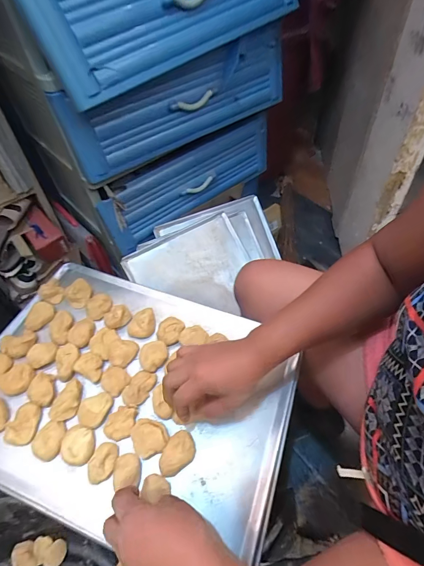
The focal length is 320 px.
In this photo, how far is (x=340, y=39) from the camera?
3.324ft

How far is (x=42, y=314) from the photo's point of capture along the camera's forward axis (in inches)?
20.72

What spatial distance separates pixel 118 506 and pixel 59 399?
0.600ft

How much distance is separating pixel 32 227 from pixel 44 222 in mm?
34

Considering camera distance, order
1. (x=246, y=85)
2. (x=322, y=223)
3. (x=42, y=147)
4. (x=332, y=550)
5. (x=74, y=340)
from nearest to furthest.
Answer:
(x=332, y=550) < (x=74, y=340) < (x=246, y=85) < (x=42, y=147) < (x=322, y=223)

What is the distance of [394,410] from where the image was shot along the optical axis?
0.309 m

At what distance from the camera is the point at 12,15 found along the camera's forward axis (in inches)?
21.76

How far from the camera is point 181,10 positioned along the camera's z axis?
0.581 metres

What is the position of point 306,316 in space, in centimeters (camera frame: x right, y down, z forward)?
(12.1, 4.3, 40.1)

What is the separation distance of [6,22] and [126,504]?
0.820 metres

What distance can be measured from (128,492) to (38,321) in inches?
12.60

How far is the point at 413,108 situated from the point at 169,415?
701mm

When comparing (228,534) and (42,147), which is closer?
(228,534)

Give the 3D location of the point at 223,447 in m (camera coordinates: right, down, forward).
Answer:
(0.015, 0.216, 0.414)

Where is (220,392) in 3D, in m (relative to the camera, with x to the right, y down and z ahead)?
(0.010, 0.129, 0.372)

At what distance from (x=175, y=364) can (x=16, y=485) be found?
246 millimetres

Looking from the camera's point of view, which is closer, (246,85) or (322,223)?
(246,85)

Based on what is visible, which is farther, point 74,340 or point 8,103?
point 8,103

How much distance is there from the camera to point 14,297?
974 mm

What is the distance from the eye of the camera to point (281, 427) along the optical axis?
431mm

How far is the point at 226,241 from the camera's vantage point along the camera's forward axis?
0.936 meters

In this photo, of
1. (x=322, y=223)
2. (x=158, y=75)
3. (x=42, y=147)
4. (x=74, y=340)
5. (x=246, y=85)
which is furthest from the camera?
(x=322, y=223)

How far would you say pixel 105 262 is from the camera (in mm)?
1031
